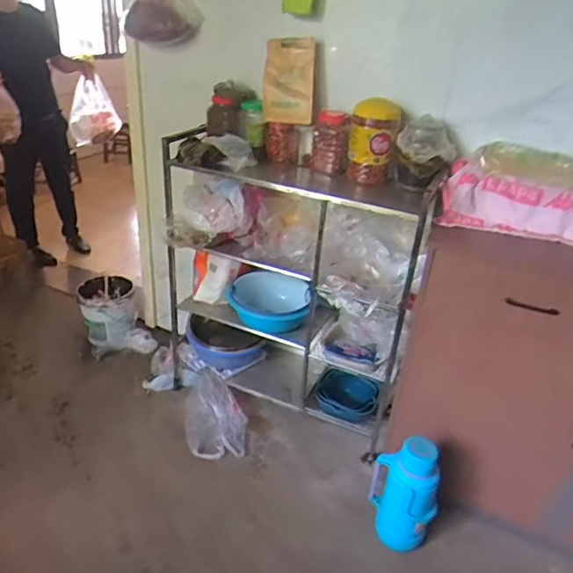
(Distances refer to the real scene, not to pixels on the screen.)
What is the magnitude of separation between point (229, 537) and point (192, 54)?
159.7 centimetres

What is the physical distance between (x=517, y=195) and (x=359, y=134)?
498 mm

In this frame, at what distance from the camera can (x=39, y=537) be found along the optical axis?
1492 mm

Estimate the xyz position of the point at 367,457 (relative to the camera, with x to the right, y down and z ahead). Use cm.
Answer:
(29.4, 61.8, 181.0)

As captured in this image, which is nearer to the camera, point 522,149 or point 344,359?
point 522,149

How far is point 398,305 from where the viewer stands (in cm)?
155.3

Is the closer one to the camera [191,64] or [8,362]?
[191,64]

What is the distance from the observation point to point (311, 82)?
159.0 cm

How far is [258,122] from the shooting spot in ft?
5.717

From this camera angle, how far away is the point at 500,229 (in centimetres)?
143.6

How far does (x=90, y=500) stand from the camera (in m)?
1.615

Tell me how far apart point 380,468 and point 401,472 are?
0.118 meters

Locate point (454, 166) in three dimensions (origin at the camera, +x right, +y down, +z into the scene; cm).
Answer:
(56.0, -39.9, 166.6)

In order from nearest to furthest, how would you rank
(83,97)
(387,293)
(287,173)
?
(387,293) → (287,173) → (83,97)

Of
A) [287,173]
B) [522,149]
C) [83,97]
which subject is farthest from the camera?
[83,97]

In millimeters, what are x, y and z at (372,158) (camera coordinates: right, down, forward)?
(268, -399, 1565)

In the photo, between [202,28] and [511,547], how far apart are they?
191.2 centimetres

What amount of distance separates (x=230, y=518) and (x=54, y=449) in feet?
2.337

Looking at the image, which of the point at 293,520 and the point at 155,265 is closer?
the point at 293,520

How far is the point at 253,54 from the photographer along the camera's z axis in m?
1.642

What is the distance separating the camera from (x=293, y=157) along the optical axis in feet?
5.678

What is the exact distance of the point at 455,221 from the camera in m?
1.467

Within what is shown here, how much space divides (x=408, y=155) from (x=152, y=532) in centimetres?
138.4
